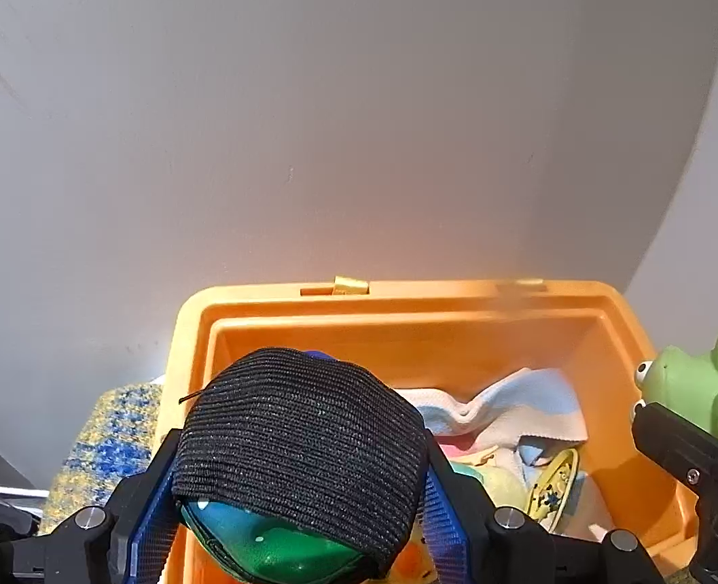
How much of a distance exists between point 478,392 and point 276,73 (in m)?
0.268

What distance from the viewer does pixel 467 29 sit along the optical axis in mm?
212

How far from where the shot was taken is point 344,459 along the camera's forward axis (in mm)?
80

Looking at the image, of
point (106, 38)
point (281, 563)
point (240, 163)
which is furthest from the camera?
point (240, 163)

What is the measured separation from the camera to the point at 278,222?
0.286 metres

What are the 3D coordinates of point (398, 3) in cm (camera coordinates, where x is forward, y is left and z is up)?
(20.0, -2.9, 16.7)

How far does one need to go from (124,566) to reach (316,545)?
0.124ft

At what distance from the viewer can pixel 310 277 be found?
32.3 cm

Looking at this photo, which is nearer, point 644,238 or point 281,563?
point 281,563

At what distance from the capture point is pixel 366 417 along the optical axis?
0.089 m

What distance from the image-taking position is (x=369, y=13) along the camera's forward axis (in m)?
0.203

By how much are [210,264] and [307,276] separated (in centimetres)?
7.5

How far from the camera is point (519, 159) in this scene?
27.8cm

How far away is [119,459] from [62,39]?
0.326 meters

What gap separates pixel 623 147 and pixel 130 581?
373 millimetres

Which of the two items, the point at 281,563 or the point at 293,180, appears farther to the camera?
the point at 293,180

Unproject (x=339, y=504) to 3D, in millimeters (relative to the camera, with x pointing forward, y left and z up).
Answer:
(73, 3, -41)

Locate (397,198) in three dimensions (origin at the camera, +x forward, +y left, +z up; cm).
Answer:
(29.3, -2.8, 6.6)

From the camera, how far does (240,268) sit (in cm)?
30.2

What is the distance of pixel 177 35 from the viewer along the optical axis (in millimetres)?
184

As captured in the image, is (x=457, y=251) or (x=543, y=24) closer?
(x=543, y=24)

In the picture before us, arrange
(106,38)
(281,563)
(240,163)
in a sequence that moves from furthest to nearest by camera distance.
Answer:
(240,163) → (106,38) → (281,563)

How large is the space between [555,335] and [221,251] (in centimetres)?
25.1
